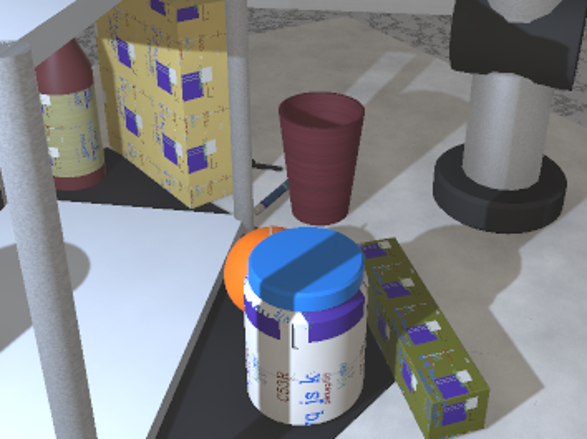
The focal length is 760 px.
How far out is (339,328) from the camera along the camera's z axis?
1.611ft

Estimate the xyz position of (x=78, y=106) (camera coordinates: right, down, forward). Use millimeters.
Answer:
(-197, -108, 751)

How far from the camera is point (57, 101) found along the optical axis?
742mm

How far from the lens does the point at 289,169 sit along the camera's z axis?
2.357 feet

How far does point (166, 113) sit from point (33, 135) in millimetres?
427

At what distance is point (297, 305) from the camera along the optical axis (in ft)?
1.57

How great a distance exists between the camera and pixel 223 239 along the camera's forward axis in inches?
27.35

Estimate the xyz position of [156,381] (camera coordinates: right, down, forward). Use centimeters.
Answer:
(-8.9, 10.9, 55.7)

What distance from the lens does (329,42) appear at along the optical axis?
1153 mm

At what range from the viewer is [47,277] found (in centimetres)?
34.6

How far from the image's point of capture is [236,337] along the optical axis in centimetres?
61.2

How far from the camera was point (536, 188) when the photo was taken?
0.72 meters

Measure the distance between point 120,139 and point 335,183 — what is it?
0.26 metres

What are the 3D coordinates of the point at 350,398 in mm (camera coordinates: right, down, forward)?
(41, 121, 536)
